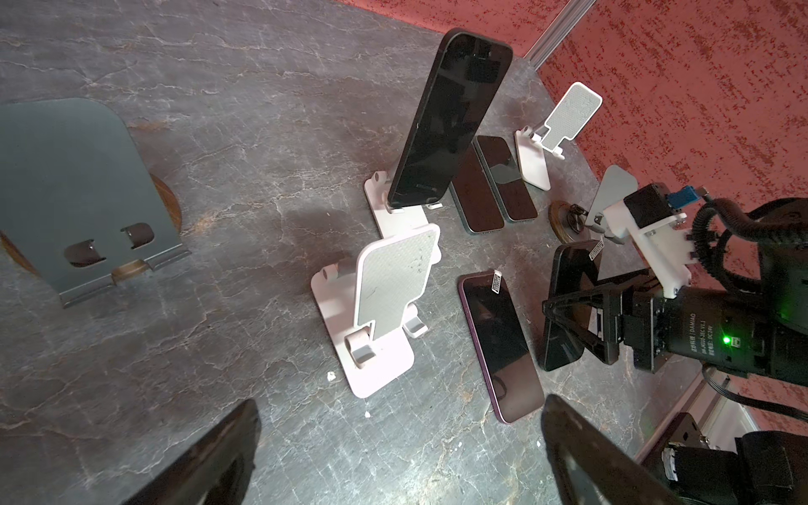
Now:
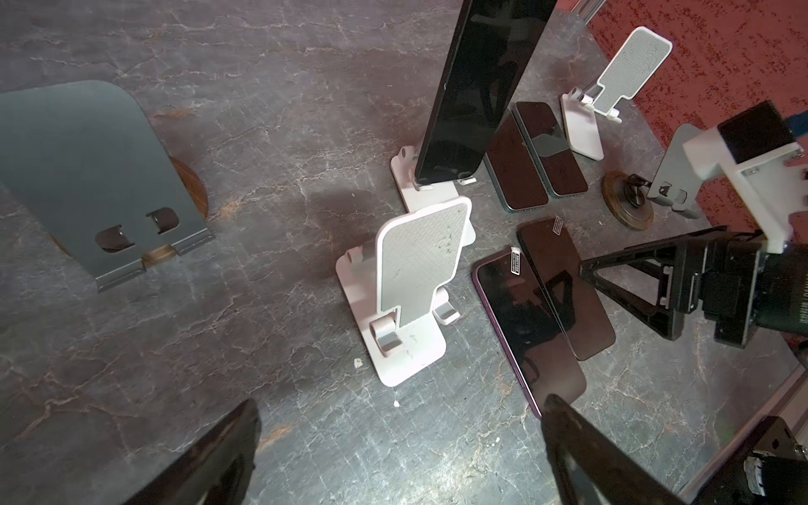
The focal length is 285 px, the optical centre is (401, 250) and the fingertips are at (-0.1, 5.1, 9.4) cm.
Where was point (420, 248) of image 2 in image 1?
[395, 268]
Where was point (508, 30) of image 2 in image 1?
[463, 87]
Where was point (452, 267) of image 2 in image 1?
[422, 285]
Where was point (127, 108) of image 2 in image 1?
[112, 126]
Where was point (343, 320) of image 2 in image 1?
[317, 335]
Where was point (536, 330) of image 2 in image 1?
[496, 342]
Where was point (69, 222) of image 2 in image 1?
[38, 236]
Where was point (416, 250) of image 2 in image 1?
[392, 270]
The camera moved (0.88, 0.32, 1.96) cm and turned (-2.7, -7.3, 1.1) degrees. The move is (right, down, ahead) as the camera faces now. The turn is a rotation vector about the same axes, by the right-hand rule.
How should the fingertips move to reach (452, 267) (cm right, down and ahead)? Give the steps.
Match in image 1: (422, 285)
Lens distortion: small
With the camera's turn undone = (422, 285) rotated by (2.7, 7.3, -1.1) degrees = (459, 271)
Disparity in x = 459 − 452 = 7 px, too small to triangulate
Estimated depth ≈ 20.2 cm
Right of the camera = (x − centre x) × depth / focal length = (452 − 401) × 20.2 / 285 = 3.6 cm
Down from the camera = (y − centre y) × depth / focal length = (267 − 250) × 20.2 / 285 = 1.2 cm
From the fingertips = (right, down, depth) − fingertips = (3.6, 1.2, 20.2) − (-0.1, 5.1, 9.4) = (3.7, -3.9, 10.8) cm
Would closing now pinch that exact spot? no
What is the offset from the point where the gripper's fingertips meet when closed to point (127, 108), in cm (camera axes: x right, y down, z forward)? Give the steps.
Match in image 1: (112, 126)
Lens distortion: small
With the camera's turn undone = (112, 126) rotated by (2.7, 7.3, -1.1) degrees = (171, 129)
Disparity in x = 171 − 127 = 44 px
Pixels from centre = 171 − 401 = -230 px
Depth = (focal length × move right − pixels from centre × move ahead) / disparity = (285 × 0.88 − (-230) × 1.96) / 44 = (250.8 − (-450.8)) / 44 = 701.6 / 44 = 15.9 cm
Right of the camera ≈ -15.3 cm
Down from the camera ≈ -7.5 cm
From the fingertips = (right, down, depth) − fingertips = (-15.3, -7.5, 15.9) − (-0.1, 5.1, 9.4) = (-15.2, -12.6, 6.5) cm
Would closing now pinch that exact spot? no
